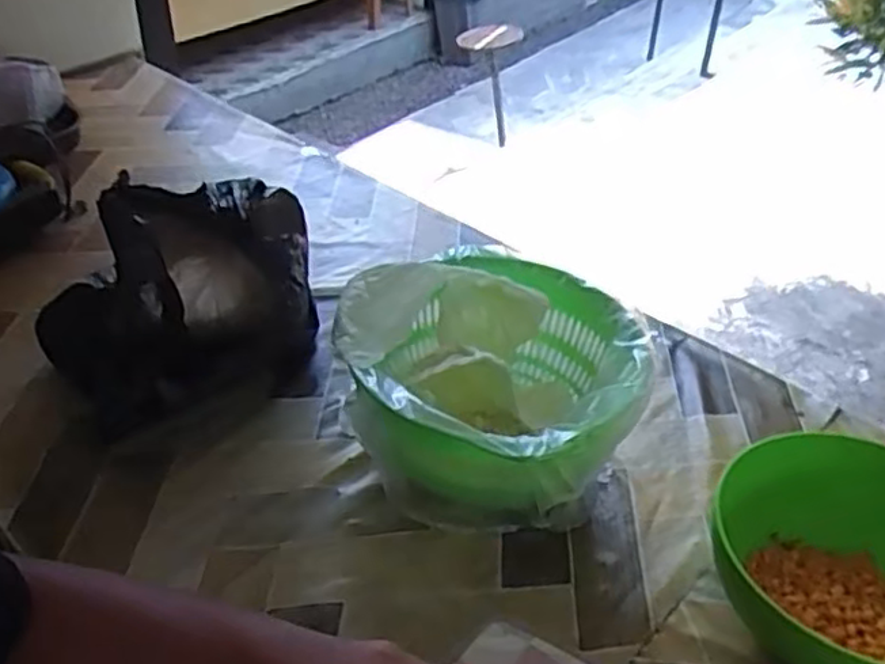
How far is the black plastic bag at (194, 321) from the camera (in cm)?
66.8
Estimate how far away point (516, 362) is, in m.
0.58
